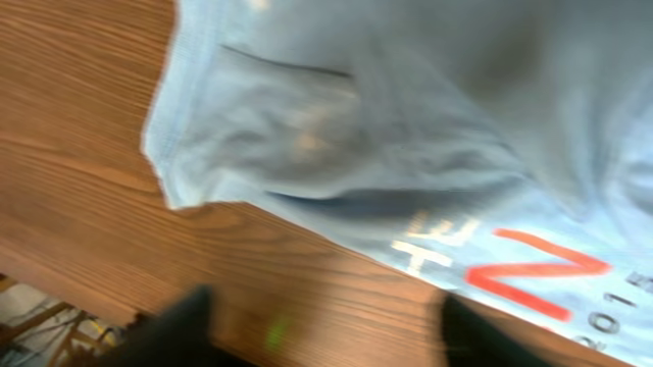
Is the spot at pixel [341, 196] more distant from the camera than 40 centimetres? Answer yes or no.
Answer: No.
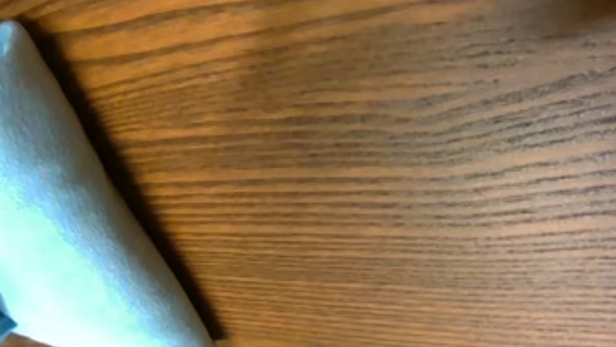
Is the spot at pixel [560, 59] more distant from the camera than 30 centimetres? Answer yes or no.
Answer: No.
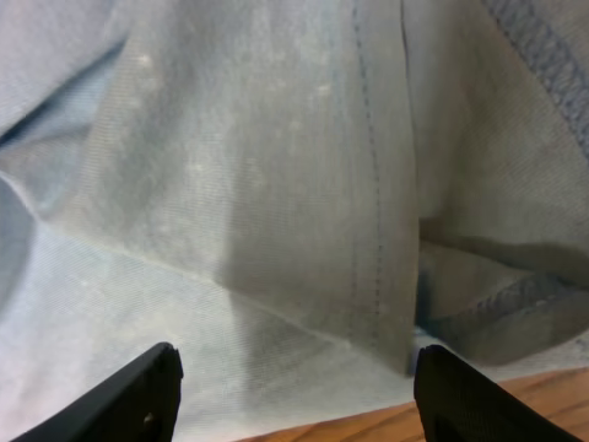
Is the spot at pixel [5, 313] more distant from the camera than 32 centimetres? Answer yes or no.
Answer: No.
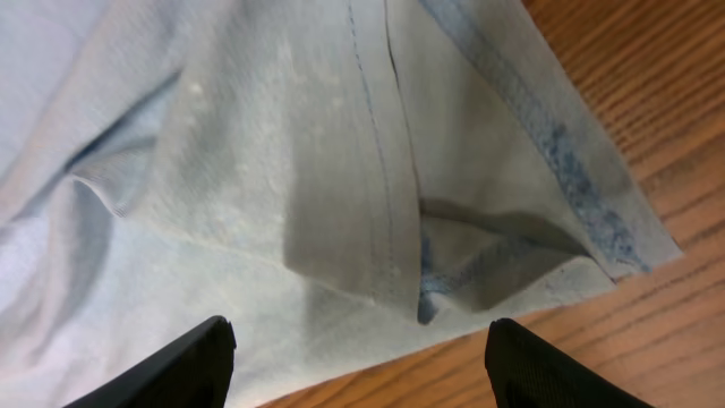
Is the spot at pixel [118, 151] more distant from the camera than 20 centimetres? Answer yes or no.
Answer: No.
